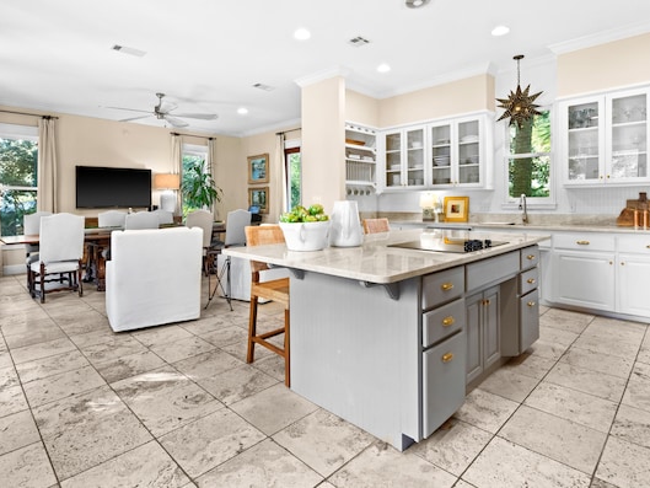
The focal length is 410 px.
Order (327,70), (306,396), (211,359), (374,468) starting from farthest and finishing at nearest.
(327,70), (211,359), (306,396), (374,468)

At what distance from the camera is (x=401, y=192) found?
236 inches

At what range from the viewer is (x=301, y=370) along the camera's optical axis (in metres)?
2.32

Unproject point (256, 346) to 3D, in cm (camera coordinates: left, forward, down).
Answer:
(55, 327, 81)

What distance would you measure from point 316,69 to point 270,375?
12.6 ft

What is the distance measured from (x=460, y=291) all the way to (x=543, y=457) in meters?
0.78

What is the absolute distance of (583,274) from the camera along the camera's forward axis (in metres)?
4.03

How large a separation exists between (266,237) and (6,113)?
6113 millimetres

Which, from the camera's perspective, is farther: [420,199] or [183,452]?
[420,199]

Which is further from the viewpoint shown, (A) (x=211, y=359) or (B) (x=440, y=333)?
(A) (x=211, y=359)

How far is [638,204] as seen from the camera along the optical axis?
4.17m

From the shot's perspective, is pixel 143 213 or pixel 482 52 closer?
pixel 482 52

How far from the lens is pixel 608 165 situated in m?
4.14

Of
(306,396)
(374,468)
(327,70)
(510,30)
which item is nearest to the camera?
(374,468)

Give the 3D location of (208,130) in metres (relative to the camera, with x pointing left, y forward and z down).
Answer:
(2.51, 8.77, -2.43)

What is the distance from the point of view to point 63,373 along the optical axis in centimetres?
270

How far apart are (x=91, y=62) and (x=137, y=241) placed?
8.82 feet

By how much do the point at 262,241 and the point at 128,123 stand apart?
621cm

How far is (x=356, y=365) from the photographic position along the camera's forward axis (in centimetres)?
200

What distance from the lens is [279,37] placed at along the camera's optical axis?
4.12 meters

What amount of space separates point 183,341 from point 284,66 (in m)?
3.45

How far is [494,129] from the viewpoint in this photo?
17.0ft

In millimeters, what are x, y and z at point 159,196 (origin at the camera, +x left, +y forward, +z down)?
(3315, 8112, -957)
